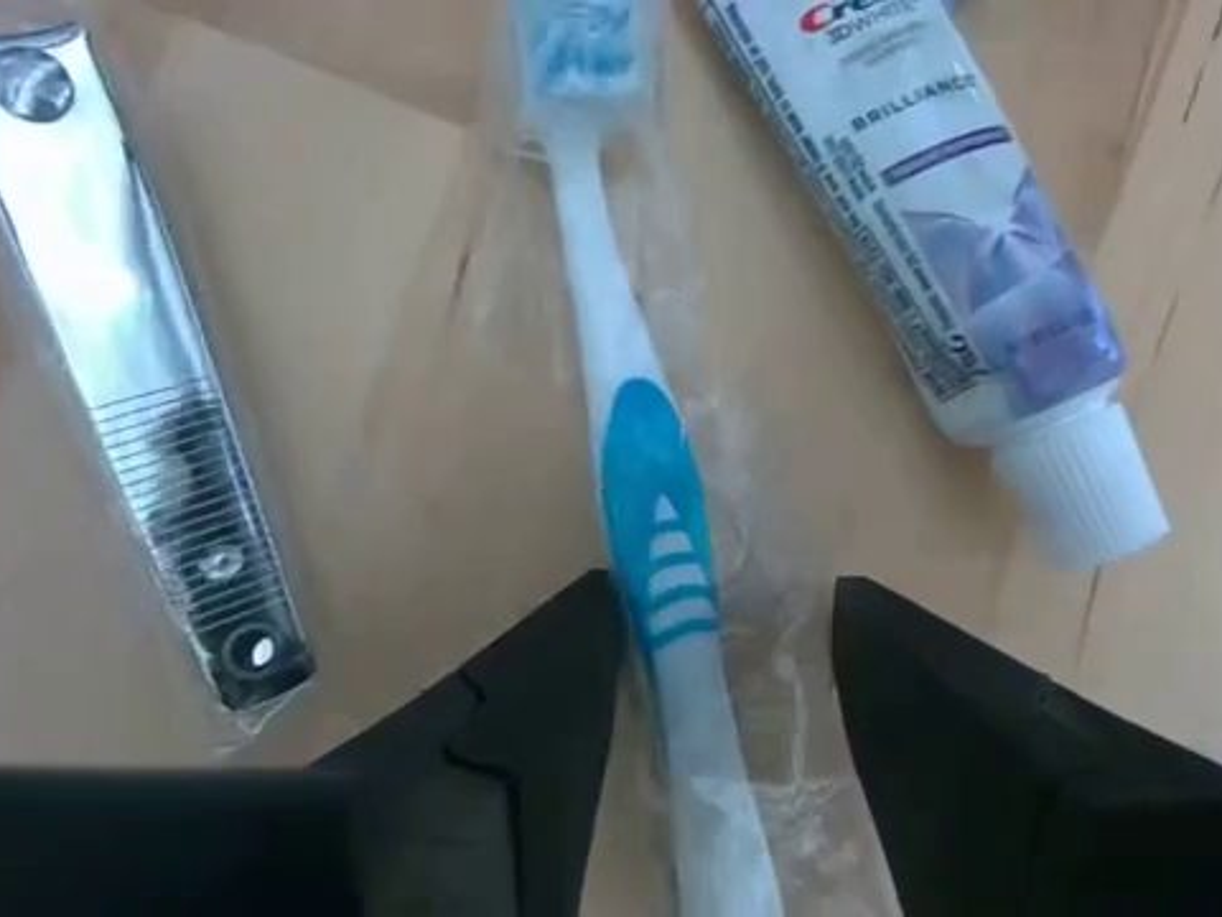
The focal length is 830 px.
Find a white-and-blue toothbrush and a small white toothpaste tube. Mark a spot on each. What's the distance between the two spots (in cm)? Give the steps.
White-and-blue toothbrush: pixel (637, 485), depth ≈ 9.6 cm
Small white toothpaste tube: pixel (950, 230), depth ≈ 10.0 cm
Gap across the image ≈ 4.9 cm
Depth gap = 10.0 - 9.6 = 0.4 cm
Total distance = √(gap across the image² + depth gap²) = √(4.9² + 0.4²) = 4.9 cm
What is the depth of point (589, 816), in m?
0.088
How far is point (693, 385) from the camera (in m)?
0.111
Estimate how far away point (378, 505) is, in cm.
10.4
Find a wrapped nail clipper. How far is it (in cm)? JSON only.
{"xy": [123, 383], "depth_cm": 9.0}
